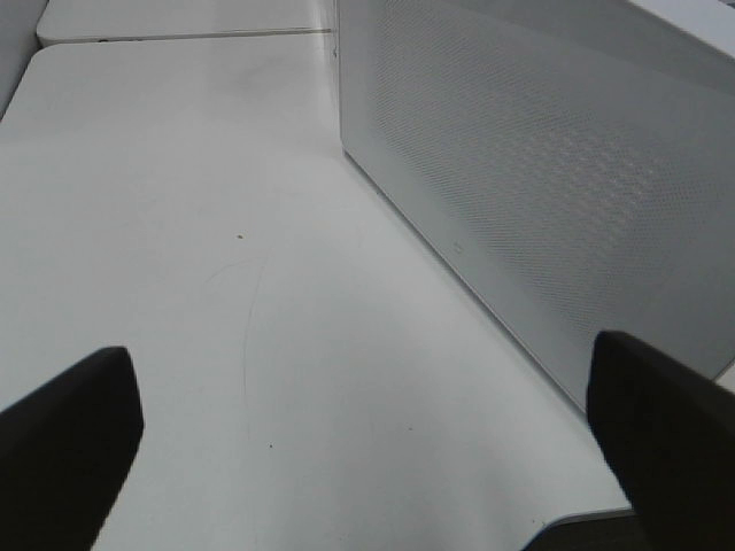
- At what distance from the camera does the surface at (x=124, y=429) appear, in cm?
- approximately 11.4 cm
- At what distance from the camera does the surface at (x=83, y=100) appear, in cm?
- approximately 60.4 cm
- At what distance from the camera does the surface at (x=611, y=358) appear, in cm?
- approximately 11.1 cm
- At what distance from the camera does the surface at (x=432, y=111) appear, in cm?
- approximately 38.3 cm
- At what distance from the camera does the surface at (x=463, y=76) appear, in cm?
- approximately 34.0 cm
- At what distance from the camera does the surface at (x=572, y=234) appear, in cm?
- approximately 31.2 cm
